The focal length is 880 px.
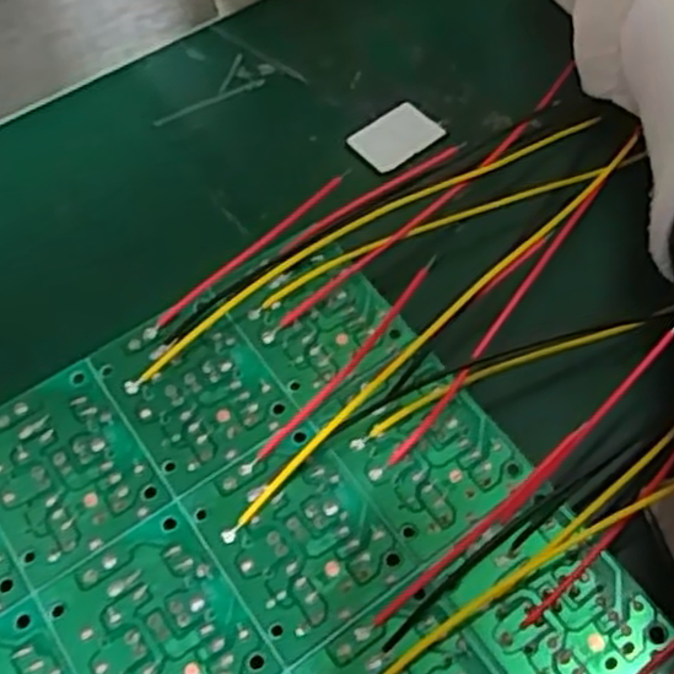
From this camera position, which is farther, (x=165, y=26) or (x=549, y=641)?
(x=165, y=26)

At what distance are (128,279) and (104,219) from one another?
20 millimetres

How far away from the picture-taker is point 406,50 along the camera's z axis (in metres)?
0.231

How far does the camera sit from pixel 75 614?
0.485 ft

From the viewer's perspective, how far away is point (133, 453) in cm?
16.1

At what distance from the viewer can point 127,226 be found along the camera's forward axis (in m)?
0.208

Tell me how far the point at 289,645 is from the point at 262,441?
0.116 feet

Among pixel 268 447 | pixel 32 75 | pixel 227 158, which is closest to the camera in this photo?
pixel 268 447

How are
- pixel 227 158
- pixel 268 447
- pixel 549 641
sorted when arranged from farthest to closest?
pixel 227 158 > pixel 268 447 > pixel 549 641

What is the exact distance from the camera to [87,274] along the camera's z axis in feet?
0.657

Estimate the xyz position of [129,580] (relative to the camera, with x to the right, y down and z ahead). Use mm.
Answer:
(-33, 39, 149)

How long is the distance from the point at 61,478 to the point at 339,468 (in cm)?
4.8

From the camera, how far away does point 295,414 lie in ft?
0.529

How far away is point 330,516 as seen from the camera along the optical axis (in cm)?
15.0

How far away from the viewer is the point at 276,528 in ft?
0.494

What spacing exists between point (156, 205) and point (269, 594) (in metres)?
0.101

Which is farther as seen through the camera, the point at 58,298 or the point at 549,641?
the point at 58,298

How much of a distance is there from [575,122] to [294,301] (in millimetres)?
89

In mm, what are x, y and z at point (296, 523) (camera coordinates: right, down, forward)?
(-6, 31, 151)

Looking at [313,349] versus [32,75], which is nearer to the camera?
[313,349]

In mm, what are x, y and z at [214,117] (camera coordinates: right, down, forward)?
(-30, -55, 226)

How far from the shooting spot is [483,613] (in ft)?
0.455

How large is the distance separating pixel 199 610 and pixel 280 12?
0.546 feet
